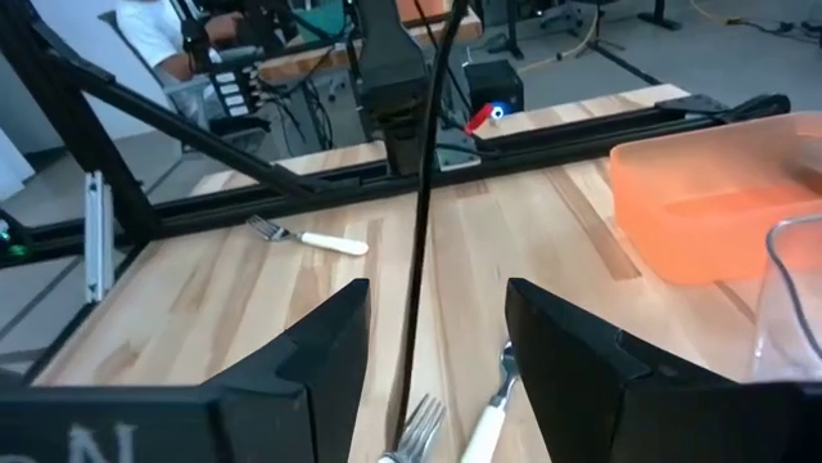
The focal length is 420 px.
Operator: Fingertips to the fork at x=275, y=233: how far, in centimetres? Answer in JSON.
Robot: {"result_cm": 41.8}
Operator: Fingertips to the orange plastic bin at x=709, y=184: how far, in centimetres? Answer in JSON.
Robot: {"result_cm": 40.3}
